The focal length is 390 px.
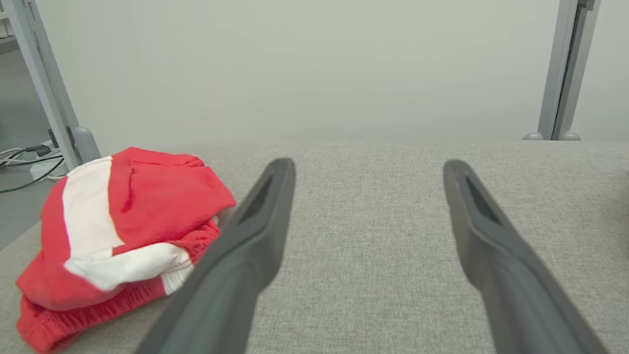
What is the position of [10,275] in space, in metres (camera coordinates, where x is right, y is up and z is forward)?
(-0.237, -0.077, 0.344)

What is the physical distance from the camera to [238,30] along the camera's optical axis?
71.6 centimetres

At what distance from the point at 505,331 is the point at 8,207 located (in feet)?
4.400

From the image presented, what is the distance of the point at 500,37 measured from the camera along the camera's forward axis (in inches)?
23.95

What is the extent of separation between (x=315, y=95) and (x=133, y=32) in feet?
1.185

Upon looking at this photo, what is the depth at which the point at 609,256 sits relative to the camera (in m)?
0.243

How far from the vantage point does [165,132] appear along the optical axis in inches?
34.47

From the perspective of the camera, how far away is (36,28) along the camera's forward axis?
81.9cm

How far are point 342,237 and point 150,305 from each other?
0.443ft

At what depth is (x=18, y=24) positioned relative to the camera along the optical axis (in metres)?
0.836

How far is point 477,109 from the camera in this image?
0.686m

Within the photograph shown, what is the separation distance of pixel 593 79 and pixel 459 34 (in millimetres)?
261

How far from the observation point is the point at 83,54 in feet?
2.682

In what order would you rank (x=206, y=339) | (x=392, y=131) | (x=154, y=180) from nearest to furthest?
(x=206, y=339) < (x=154, y=180) < (x=392, y=131)

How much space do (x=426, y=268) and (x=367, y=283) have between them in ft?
0.137

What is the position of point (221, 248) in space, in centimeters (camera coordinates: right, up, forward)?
(-1.8, -1.4, 8.0)

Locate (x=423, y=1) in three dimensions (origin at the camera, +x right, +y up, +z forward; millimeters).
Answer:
(180, 293, 611)

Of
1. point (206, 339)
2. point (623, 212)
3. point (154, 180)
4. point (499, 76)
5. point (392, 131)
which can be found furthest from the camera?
point (392, 131)

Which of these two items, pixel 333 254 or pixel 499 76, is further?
pixel 499 76

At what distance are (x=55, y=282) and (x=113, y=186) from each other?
0.439 feet

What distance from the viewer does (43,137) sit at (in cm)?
147.1

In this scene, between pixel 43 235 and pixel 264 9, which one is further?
pixel 264 9

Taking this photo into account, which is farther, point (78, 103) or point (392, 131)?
point (78, 103)
